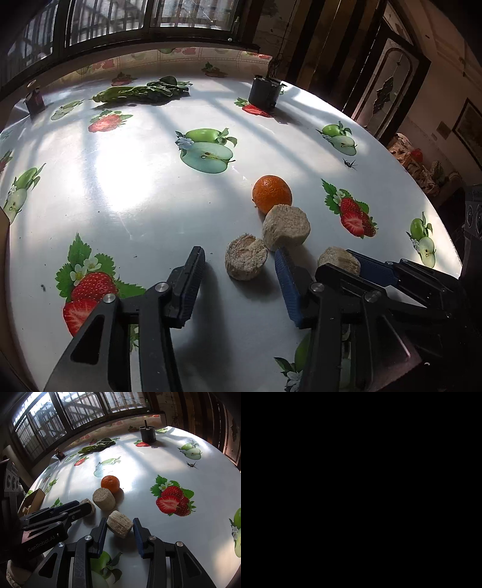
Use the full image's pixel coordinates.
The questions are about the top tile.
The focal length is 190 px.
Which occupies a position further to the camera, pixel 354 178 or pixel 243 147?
pixel 354 178

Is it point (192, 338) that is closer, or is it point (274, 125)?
point (192, 338)

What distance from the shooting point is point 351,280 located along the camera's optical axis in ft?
0.310

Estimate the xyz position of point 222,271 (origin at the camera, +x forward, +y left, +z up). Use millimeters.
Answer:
(123, 12, -48)

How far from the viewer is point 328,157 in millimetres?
266

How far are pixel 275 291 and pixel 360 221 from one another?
0.142 metres

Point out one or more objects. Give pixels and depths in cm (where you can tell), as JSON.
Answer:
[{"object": "smaller round chunk", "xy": [245, 256], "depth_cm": 11.2}, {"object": "fruit-print table", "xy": [135, 196], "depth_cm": 14.4}, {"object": "insect", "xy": [349, 164], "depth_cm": 26.8}, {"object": "small jar", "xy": [34, 99]}, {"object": "orange", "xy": [272, 194], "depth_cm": 14.6}, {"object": "black pot", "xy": [264, 93], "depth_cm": 30.8}]

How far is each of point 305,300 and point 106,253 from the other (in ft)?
0.435

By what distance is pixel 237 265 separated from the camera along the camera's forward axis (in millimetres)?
109

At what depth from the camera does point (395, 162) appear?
0.827 feet

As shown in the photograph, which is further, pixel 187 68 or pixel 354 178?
pixel 187 68

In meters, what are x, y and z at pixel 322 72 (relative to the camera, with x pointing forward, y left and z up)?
(0.958, -0.572, 0.905)

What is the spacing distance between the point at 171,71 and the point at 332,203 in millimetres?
524

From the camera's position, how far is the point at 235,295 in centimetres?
11.4

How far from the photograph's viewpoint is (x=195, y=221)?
0.143 meters

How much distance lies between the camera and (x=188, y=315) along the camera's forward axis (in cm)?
7.1

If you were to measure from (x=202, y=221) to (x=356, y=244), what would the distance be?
157mm

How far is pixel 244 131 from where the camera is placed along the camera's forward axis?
0.825ft
